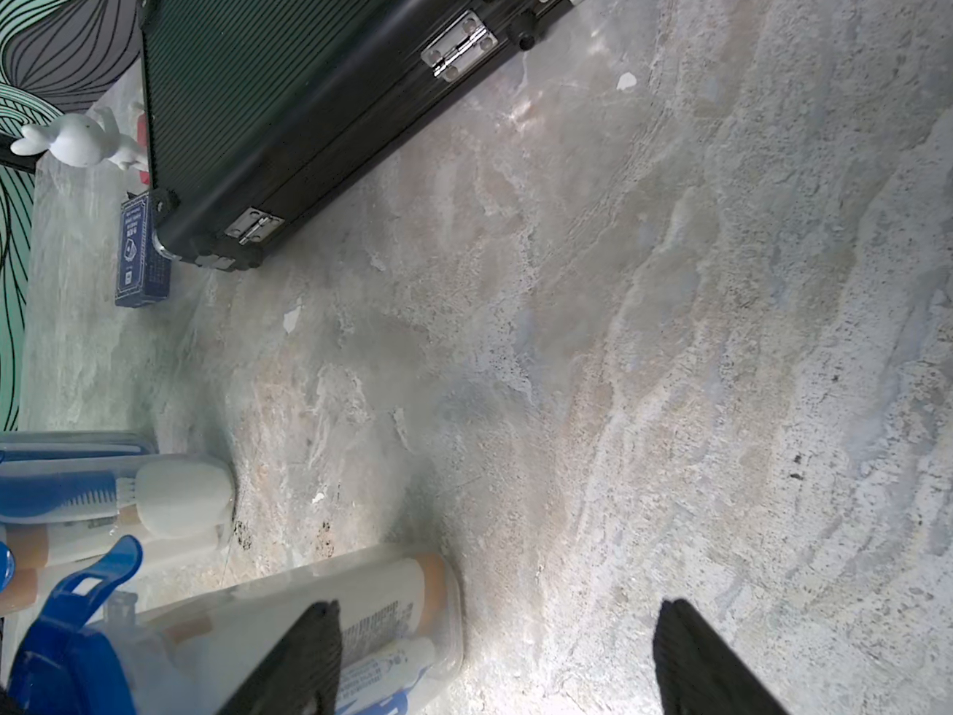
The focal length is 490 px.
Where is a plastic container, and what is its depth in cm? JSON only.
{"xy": [126, 682], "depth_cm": 12.9}
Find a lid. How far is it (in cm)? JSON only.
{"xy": [68, 685], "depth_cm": 12.7}
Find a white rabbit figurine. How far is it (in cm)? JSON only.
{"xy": [82, 141], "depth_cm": 38.8}
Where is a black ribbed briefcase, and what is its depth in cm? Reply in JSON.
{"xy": [321, 28], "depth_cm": 24.7}
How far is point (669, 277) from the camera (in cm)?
20.7
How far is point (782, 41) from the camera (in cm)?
19.3
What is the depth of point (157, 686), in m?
0.134
